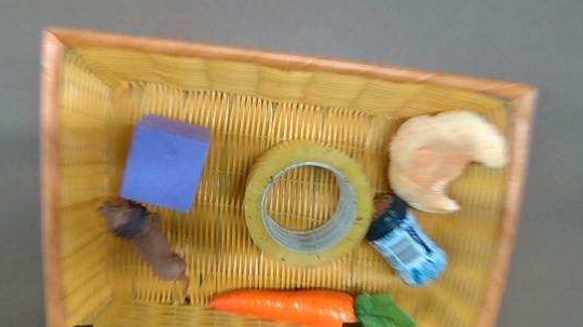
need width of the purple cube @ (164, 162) Approx. 2.4 inches.
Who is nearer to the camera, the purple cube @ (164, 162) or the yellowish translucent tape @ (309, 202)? The purple cube.
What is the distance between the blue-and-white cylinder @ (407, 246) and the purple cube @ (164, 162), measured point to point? Approx. 9.0 inches.
